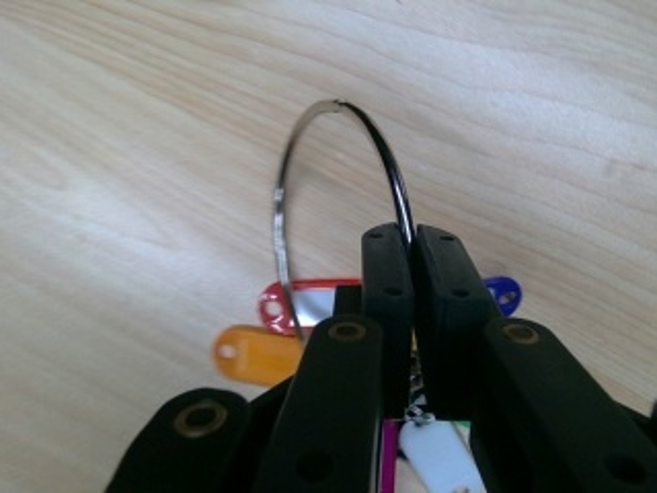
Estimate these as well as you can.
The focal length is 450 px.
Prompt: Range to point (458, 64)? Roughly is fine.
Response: I'd say 17 cm.

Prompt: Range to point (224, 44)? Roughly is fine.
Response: I'd say 18 cm.

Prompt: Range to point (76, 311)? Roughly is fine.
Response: I'd say 19 cm.

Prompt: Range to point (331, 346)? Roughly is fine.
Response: I'd say 7 cm.

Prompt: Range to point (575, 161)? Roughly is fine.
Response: I'd say 17 cm.

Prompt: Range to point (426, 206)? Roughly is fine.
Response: I'd say 17 cm.

